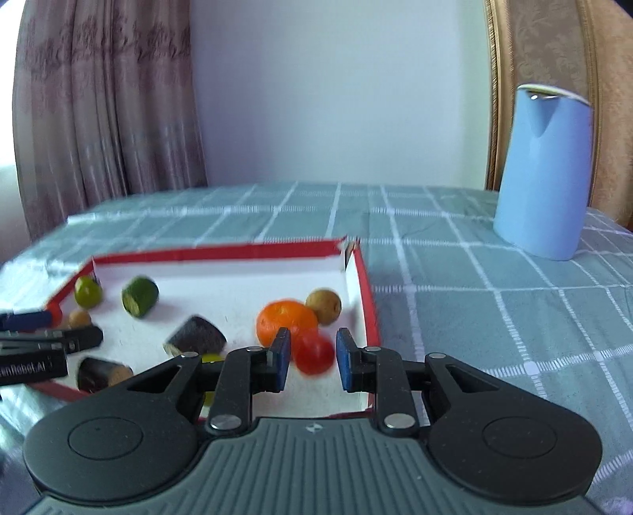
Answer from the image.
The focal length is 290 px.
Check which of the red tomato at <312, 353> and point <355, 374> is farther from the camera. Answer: Probably the red tomato at <312, 353>.
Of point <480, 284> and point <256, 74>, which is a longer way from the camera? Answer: Point <256, 74>.
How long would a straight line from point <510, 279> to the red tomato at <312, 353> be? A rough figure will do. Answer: My estimate is 262 mm.
